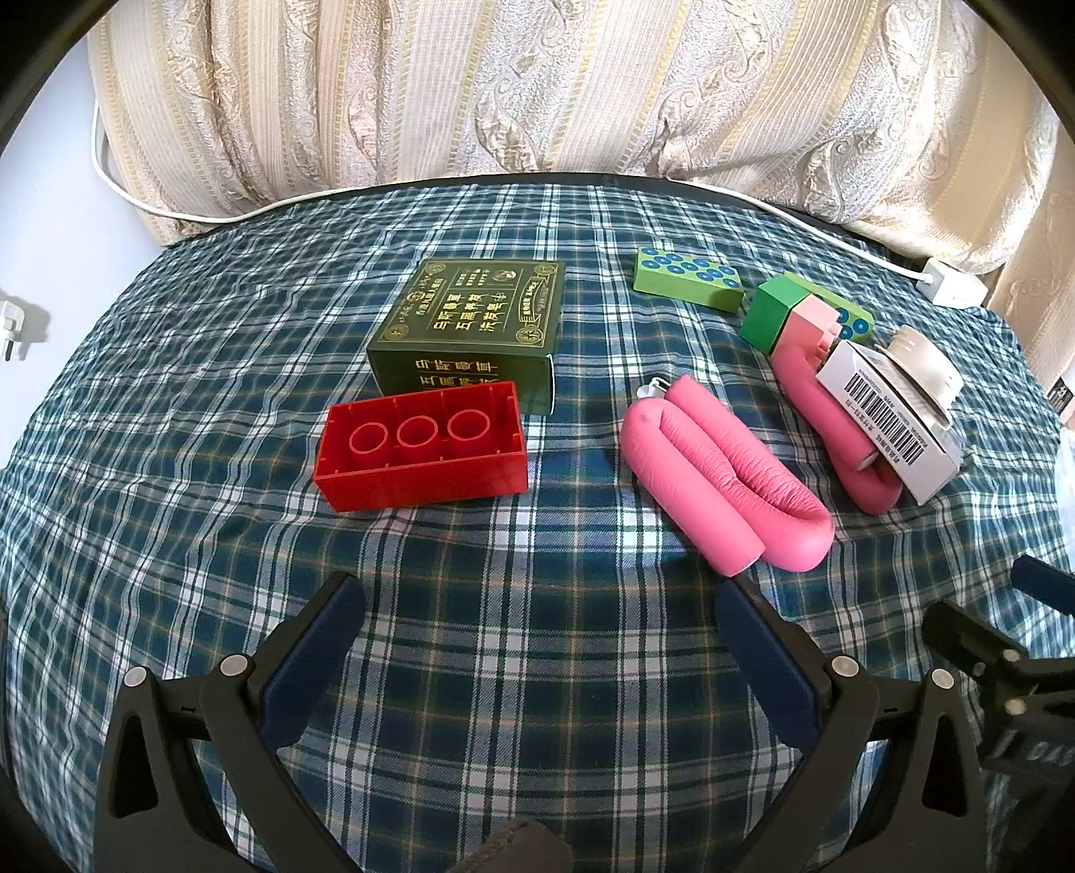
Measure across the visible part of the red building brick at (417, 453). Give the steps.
Real span ≈ 3.7 cm
Edges: (410, 392), (424, 504)
Span in pixels = √((424 − 410)² + (504 − 392)²) = 113 px
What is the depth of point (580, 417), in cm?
15.9
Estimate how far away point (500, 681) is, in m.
0.099
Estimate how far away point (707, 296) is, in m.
0.205
